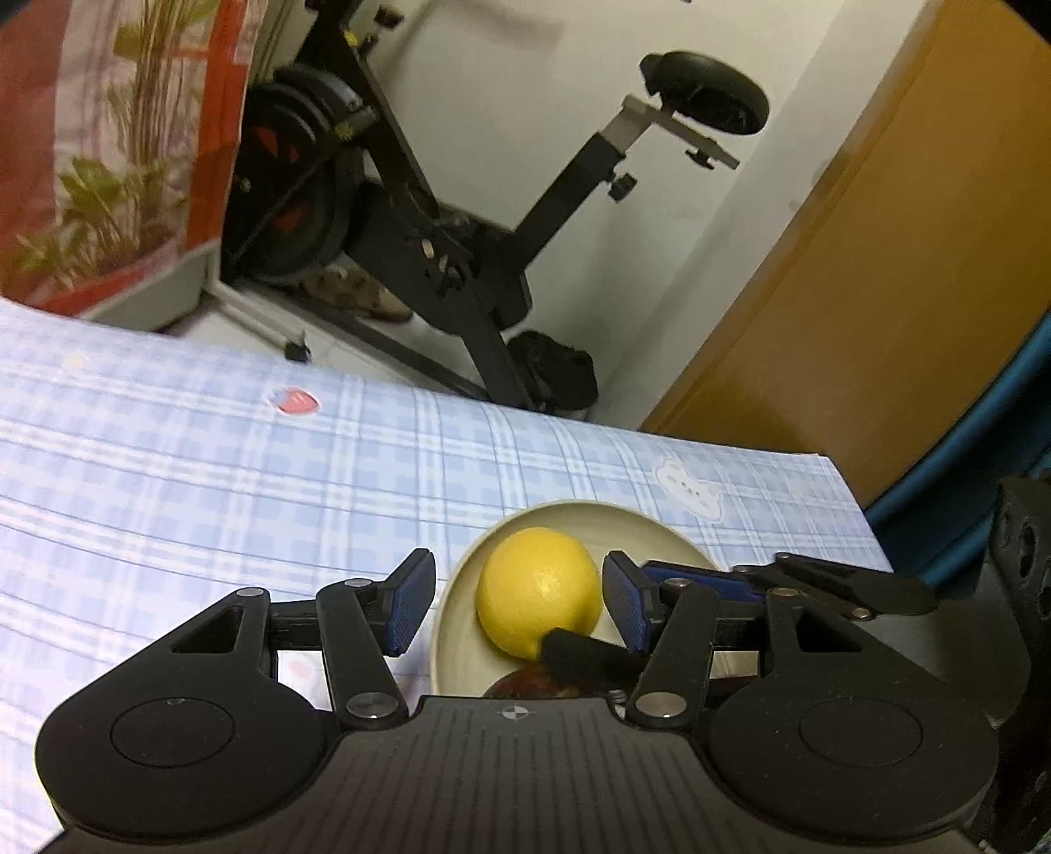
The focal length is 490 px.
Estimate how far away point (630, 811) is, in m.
0.040
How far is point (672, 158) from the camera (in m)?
0.865
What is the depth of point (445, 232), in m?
0.623
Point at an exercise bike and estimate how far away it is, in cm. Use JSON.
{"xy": [304, 203], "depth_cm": 81.6}
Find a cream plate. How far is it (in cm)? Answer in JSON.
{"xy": [465, 659], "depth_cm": 19.3}
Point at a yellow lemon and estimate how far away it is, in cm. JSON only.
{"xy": [538, 582], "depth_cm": 18.9}
